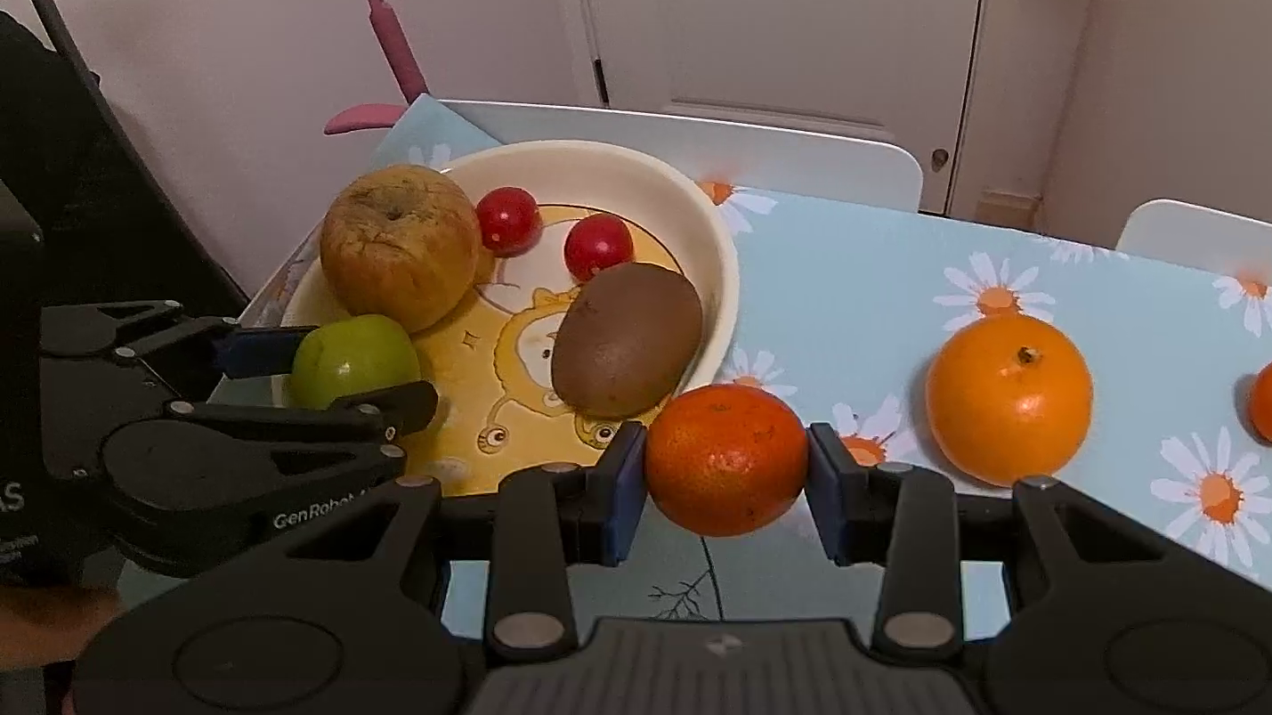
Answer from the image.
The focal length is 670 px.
From which side of the photo should a sideways-moving cover start so that the tangerine located at (x=724, y=462) stays visible longer than the green apple located at (x=363, y=353), right or left? Answer in JSON.
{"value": "left"}

Suppose the tangerine located at (x=724, y=462) and the kiwi traded spots. Would the tangerine located at (x=724, y=462) then be farther from the camera than the kiwi? Answer in JSON.
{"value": "yes"}

If I poke the brownish apple located at (x=398, y=237) on its left side, will it slide toward the centre of the photo? Answer in JSON.
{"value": "yes"}

Suppose a gust pushed the green apple located at (x=363, y=353) rightward in the camera's view. Would that bring it nearer to the kiwi side to side? Answer in JSON.
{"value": "yes"}

If a finger tracing straight across the picture must touch the brownish apple located at (x=398, y=237) before the kiwi, does it start from the left or right? Answer in JSON.
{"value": "left"}

